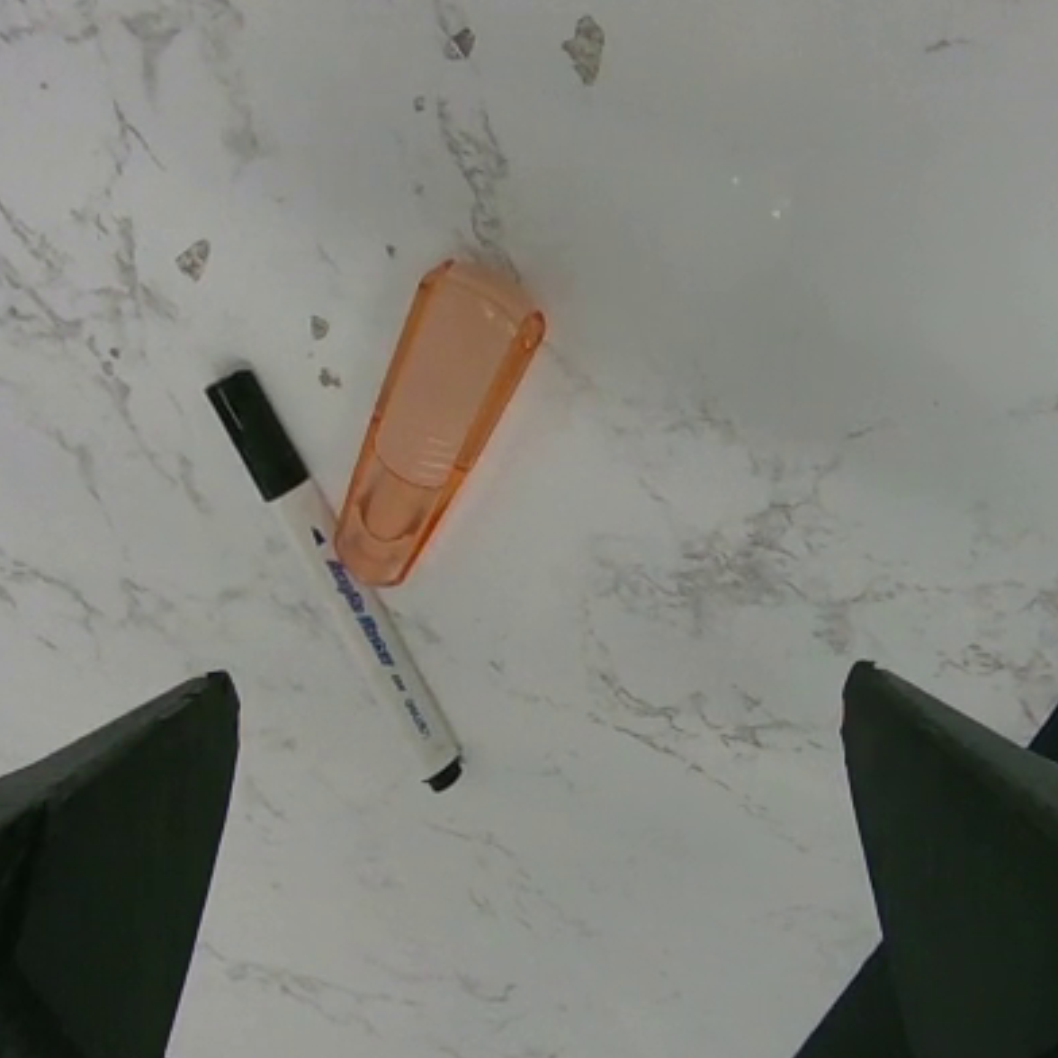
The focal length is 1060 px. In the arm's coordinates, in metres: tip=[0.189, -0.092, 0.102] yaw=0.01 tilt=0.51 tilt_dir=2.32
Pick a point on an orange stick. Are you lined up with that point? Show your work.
Orange stick: at (433, 419)
Spot straight below the gripper: (694, 444)
Offset right in the picture ≈ -0.054 m
Offset up in the picture ≈ 0.004 m
Picture right, in the arm's axes = (cos(yaw), sin(yaw)) = (cos(0.01), sin(0.01)) = (1.000, 0.010)
Picture up, in the arm's axes = (-sin(yaw), cos(yaw)) = (-0.010, 1.000)
Move = offset right * picture right + offset up * picture up = -0.054 * (1.000, 0.010) + 0.004 * (-0.010, 1.000) = (-0.054, 0.003) m
Target = tip + move = (0.189, -0.092) + (-0.054, 0.003) = (0.135, -0.089) m
Length of the move = sqrt((-0.054)^2 + 0.003^2) = 0.054 m
Lined up (within 0.02 m)? 0.054 >= 0.02, so no
